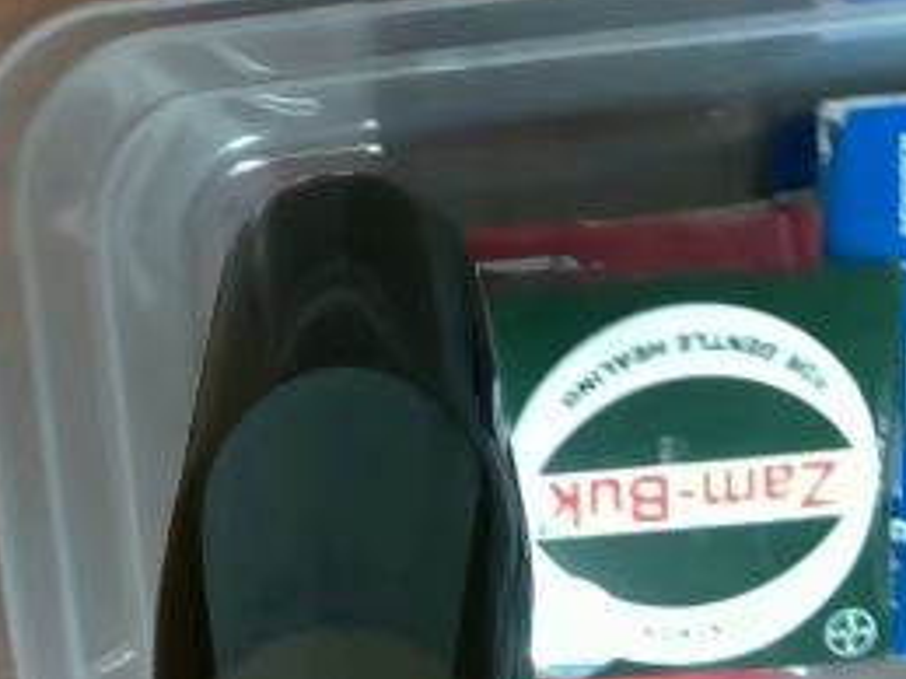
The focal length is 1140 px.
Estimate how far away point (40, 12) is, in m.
0.225
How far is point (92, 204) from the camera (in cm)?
23.0
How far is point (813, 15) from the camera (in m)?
0.212
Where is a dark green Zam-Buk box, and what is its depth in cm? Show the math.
Position in the image: (704, 386)
Edges: (697, 279), (716, 667)
Apparent size = sqrt((716 - 697)**2 + (667 - 279)**2) = 388 px
Real size ~ 5.9 cm
Depth = focal length * real size / apparent size = 1140 * 5.9 / 388 = 17.3 cm
